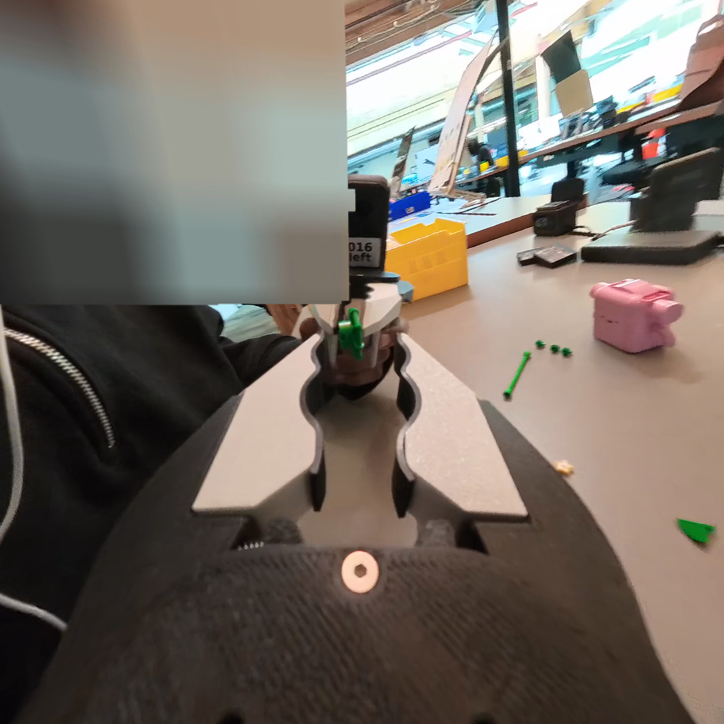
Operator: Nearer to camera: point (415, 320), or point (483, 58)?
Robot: point (415, 320)
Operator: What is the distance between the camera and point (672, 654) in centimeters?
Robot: approx. 11.5 cm
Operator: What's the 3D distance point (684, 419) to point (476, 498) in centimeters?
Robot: approx. 22.2 cm
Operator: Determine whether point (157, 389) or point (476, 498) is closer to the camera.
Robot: point (476, 498)
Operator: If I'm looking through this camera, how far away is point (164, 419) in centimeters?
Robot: approx. 23.1 cm
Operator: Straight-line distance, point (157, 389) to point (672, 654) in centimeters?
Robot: approx. 31.5 cm
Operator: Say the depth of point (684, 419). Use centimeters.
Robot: approx. 19.4 cm
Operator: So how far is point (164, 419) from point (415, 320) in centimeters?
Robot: approx. 35.4 cm
